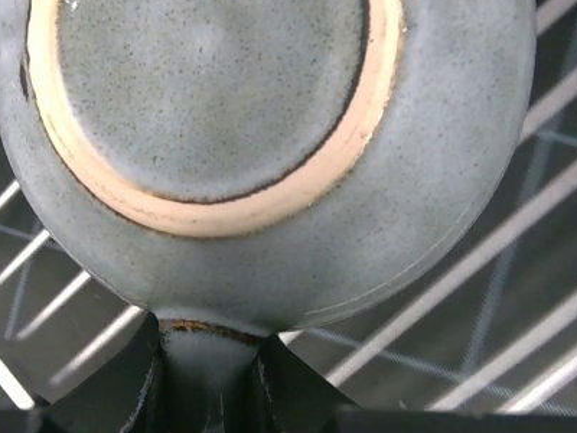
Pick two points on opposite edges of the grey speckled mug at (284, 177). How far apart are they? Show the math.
True size ≈ 8.1 cm
Edge pixels: (18, 177), (499, 177)
Apparent size = 499 - 18 = 481 px
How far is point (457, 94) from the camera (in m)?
0.078
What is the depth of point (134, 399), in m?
0.089
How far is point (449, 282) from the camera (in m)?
0.240
